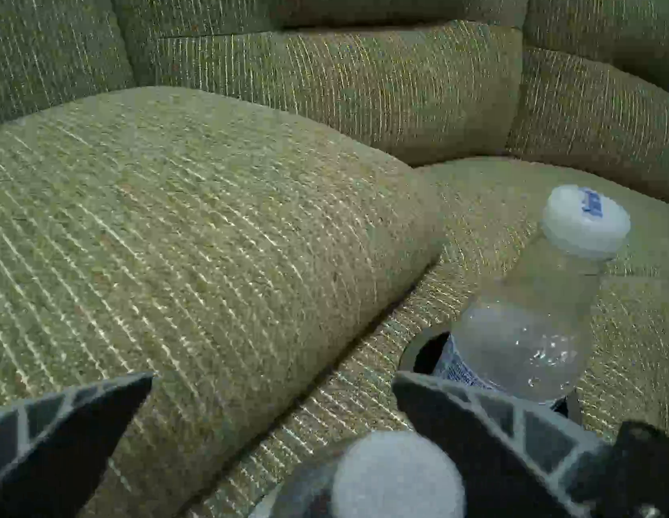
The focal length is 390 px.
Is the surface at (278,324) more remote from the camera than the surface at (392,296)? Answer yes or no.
No

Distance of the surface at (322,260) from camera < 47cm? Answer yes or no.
Yes

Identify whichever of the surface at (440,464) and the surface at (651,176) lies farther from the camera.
The surface at (651,176)

